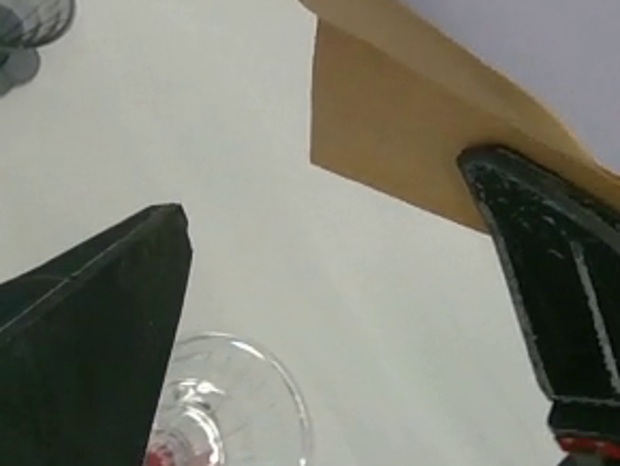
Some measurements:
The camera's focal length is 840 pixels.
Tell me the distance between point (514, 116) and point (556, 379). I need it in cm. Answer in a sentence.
The direct distance between point (514, 116) and point (556, 379) works out to 9.1cm.
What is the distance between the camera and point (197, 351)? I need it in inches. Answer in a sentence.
The camera sees point (197, 351) at a depth of 17.6in.
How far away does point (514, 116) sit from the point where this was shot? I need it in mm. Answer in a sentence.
The z-distance from the camera to point (514, 116) is 188mm.
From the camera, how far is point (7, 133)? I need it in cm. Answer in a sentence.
Point (7, 133) has a depth from the camera of 67.7cm.
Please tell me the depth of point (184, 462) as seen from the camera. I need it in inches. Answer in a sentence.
Relative to the camera, point (184, 462) sits at a depth of 19.2in.
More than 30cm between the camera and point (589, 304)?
no
